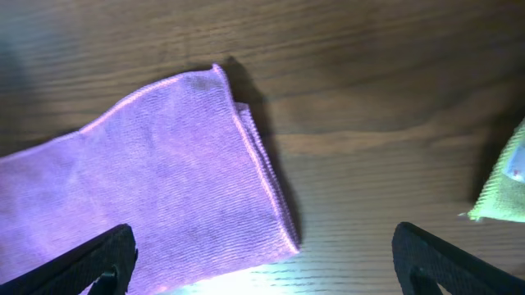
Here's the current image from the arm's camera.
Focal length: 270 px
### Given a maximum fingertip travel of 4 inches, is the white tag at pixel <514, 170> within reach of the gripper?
No

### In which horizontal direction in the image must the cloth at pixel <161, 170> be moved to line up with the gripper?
right

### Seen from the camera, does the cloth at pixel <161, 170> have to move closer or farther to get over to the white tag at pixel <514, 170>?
closer

